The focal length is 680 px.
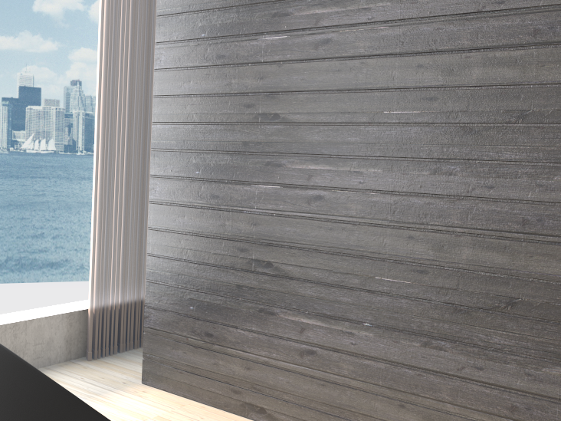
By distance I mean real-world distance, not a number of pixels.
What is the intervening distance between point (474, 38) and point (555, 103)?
0.35 metres

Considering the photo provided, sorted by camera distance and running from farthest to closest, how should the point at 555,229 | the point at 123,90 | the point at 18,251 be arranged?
the point at 18,251 → the point at 123,90 → the point at 555,229

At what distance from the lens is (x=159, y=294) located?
3229 millimetres

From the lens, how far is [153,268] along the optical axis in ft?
10.6

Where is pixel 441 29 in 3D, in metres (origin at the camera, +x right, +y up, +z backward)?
(0.57, 0.64, -2.39)

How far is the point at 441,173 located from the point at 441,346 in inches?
23.9

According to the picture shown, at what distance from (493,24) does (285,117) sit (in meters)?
0.89

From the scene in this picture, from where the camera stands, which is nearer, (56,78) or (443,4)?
(443,4)

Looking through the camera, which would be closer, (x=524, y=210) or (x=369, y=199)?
(x=524, y=210)

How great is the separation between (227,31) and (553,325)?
1.75 m

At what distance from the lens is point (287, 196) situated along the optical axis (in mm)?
2788

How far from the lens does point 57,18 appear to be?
3037 cm

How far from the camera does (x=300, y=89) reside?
2.74 metres

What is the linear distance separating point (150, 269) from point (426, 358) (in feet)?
4.63

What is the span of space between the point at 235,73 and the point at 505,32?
3.77 ft

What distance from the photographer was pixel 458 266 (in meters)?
2.39

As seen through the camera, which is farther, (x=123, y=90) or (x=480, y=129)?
(x=123, y=90)

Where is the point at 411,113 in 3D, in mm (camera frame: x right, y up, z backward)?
(473, 353, -2467)

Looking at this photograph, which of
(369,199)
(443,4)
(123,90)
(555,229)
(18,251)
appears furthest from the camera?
(18,251)

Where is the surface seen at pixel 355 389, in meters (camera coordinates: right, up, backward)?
(0.28, -0.69, -2.64)

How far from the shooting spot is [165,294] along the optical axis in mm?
3205

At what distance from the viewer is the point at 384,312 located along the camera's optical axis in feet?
8.39

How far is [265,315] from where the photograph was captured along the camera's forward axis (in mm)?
2872
